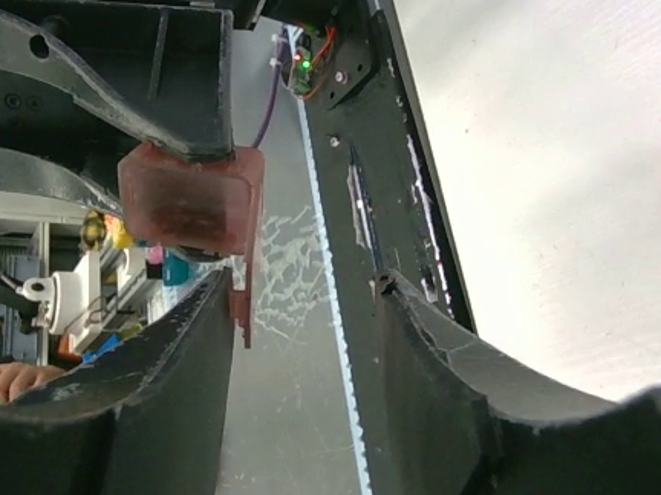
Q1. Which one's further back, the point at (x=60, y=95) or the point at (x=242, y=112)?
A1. The point at (x=242, y=112).

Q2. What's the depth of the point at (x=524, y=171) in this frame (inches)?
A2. ~13.7 in.

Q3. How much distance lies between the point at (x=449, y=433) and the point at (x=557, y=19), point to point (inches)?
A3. ~12.7 in.

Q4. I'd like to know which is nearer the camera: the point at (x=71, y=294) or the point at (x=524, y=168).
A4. The point at (x=524, y=168).

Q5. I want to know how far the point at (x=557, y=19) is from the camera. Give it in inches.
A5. ~13.1 in.

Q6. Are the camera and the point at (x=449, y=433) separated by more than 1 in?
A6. Yes.

